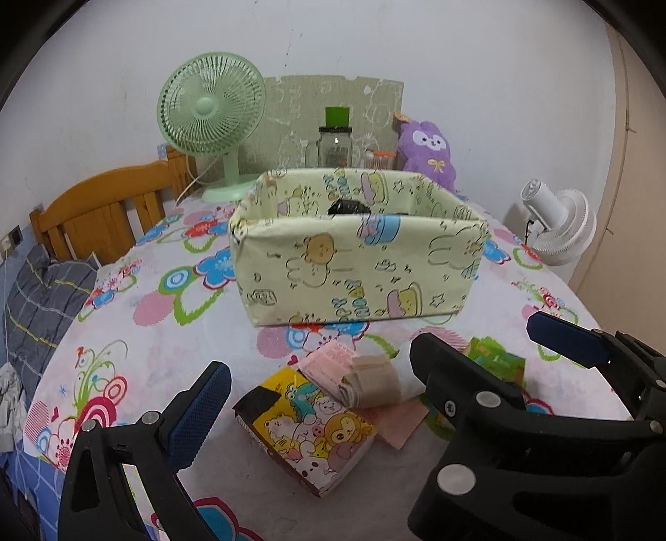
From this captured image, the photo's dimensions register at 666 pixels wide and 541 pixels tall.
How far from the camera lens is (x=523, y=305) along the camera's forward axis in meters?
0.242

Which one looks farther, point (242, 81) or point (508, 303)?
point (242, 81)

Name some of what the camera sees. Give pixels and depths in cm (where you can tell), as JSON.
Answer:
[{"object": "white fan", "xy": [558, 225]}, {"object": "yellow cartoon box", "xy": [306, 431], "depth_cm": 12.4}, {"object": "pink packet", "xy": [329, 360], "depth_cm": 18.3}, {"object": "yellow patterned fabric box", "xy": [358, 266], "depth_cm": 18.1}, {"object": "green fan", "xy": [212, 112], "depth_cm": 33.0}, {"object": "beige roll", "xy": [371, 381], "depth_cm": 14.5}]

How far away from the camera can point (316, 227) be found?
15.5 cm

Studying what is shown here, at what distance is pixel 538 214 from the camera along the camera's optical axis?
573 millimetres

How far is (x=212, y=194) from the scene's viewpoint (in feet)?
1.607

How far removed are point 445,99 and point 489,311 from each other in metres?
0.631

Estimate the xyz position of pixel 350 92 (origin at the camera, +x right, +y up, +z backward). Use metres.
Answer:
(0.038, 0.502, -0.506)

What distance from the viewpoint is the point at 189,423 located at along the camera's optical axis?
69 mm

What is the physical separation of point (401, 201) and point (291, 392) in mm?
256

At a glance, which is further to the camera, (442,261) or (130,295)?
(130,295)

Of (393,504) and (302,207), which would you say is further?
(302,207)

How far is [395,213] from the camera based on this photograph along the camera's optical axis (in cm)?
30.7

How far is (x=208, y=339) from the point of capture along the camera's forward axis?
20.3cm

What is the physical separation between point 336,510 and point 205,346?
16.3 cm

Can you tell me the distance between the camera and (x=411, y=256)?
0.180m

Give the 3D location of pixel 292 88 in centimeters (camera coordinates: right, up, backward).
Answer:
(-10.8, 50.7, -48.6)

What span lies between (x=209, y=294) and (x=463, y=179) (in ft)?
2.478
